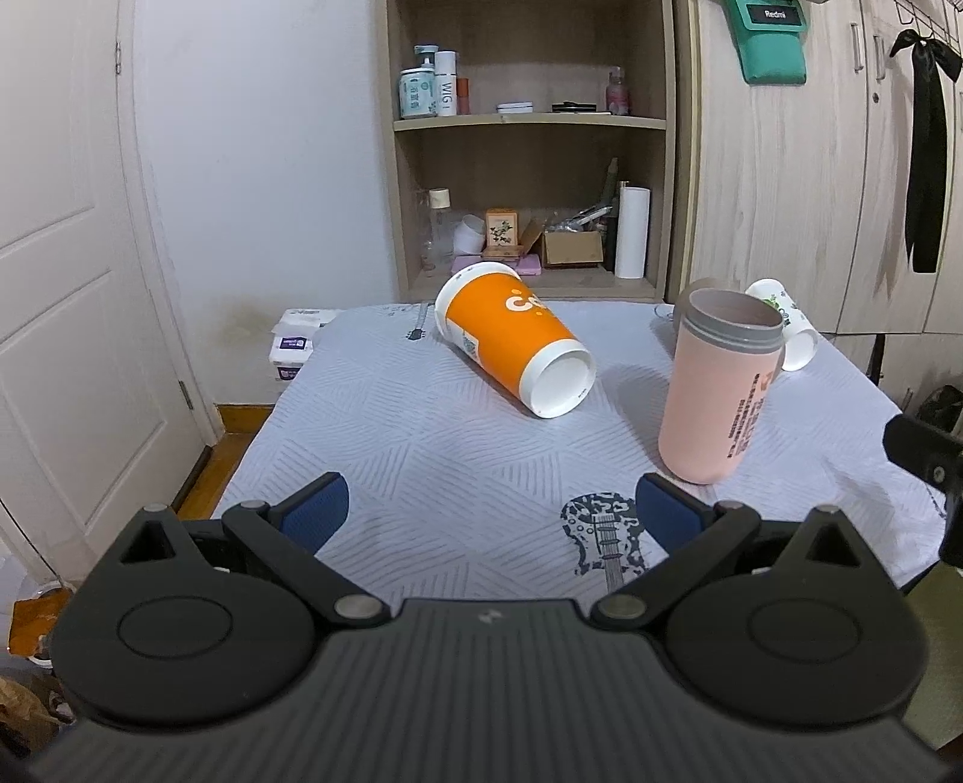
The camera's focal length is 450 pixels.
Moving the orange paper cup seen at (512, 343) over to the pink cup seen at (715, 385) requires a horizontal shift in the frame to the right.
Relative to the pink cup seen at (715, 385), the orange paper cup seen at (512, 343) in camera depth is farther.
